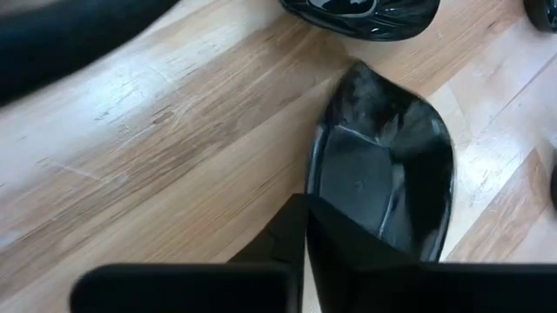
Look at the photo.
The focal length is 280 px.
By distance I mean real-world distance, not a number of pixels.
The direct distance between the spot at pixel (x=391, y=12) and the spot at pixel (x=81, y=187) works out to 16.5 cm.
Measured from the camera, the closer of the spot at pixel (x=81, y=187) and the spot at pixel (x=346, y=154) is the spot at pixel (x=81, y=187).
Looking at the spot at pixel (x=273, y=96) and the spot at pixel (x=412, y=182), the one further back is the spot at pixel (x=412, y=182).
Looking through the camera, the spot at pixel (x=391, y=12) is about 14.7 cm away.
